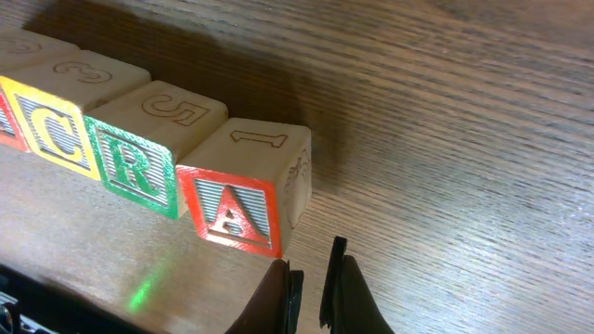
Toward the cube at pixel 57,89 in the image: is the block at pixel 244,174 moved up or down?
Up

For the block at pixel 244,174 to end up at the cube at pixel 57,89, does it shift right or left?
Left

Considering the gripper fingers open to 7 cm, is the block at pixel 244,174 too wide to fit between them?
No

